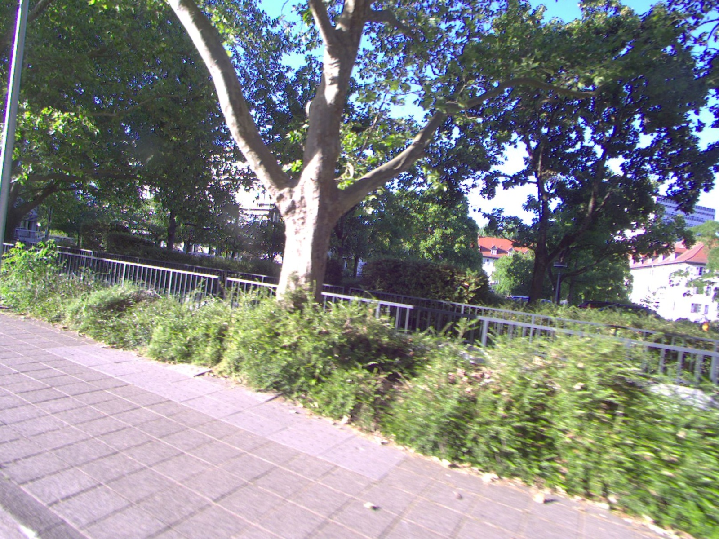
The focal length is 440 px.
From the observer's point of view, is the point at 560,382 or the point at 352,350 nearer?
the point at 560,382

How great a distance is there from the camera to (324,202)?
546 cm

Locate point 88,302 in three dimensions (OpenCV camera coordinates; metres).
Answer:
(-4.30, 0.51, 6.82)

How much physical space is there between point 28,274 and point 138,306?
10.2ft

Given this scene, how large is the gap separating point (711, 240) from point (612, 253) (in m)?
54.4

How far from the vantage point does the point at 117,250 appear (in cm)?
1797

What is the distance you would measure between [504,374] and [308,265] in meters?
2.50

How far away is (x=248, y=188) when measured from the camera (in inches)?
534

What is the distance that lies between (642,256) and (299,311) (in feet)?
70.5

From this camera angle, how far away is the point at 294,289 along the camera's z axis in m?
5.37

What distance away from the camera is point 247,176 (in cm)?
1276

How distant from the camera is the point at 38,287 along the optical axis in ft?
24.4

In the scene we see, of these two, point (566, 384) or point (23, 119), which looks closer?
point (566, 384)

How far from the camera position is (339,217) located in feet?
18.5

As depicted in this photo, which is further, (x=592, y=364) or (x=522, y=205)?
(x=522, y=205)

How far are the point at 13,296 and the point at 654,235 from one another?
78.5 ft

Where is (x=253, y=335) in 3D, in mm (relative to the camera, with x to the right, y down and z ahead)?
(-1137, 682, 4677)

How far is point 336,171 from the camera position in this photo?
5497 millimetres

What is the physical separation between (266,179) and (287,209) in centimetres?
45

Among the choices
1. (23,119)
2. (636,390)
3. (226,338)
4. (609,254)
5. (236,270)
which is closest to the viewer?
(636,390)

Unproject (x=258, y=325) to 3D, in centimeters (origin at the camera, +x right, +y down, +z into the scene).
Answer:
(-111, 58, 478)

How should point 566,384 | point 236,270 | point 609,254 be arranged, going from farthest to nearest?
point 609,254 > point 236,270 > point 566,384

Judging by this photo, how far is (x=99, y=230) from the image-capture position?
19.2m
